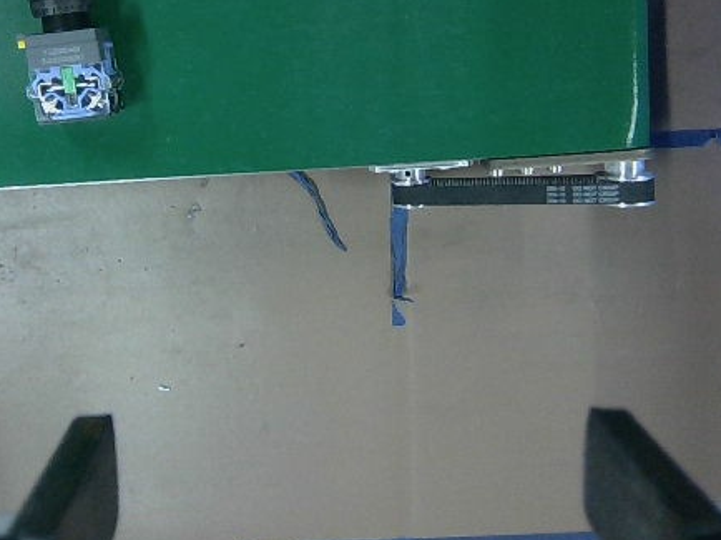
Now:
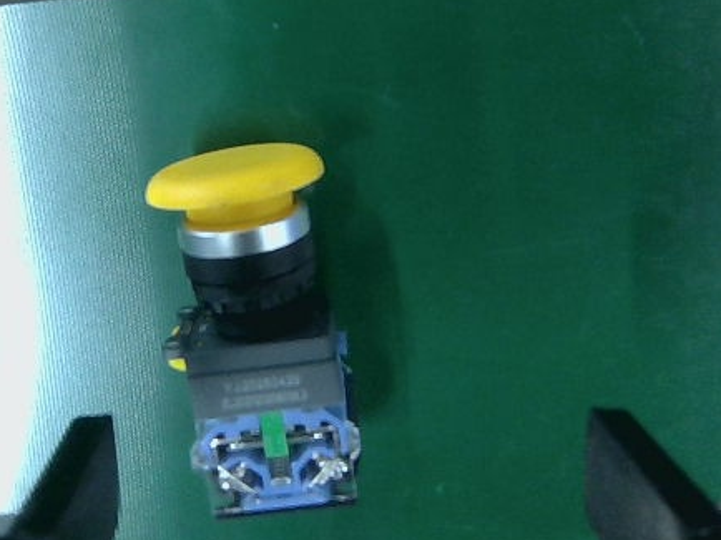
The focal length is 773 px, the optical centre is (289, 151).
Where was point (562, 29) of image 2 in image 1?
out of view
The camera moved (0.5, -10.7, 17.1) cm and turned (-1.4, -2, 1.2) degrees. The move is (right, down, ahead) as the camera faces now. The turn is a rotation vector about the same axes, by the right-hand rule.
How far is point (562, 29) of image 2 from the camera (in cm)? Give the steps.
In image 1: out of view, so can't triangulate
Estimated depth ≈ 17.4 cm
